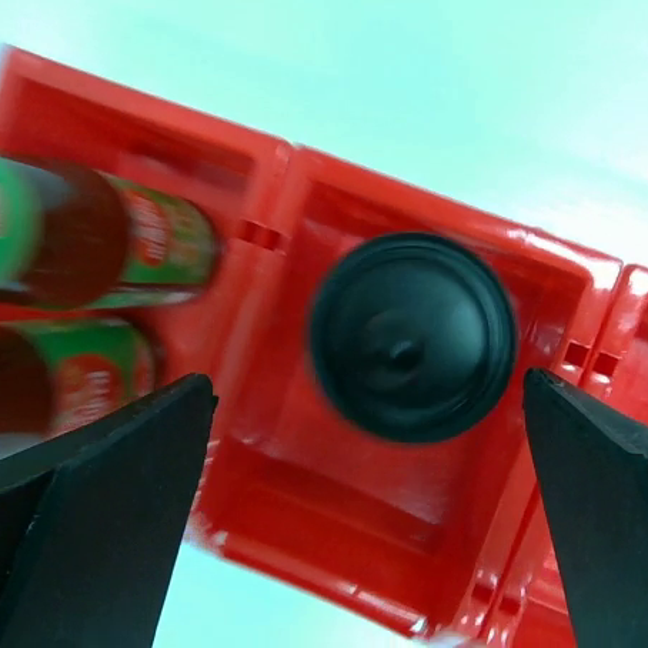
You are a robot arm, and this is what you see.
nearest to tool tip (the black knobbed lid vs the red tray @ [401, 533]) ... The black knobbed lid
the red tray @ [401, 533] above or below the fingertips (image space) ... Below
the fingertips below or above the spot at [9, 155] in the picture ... Below
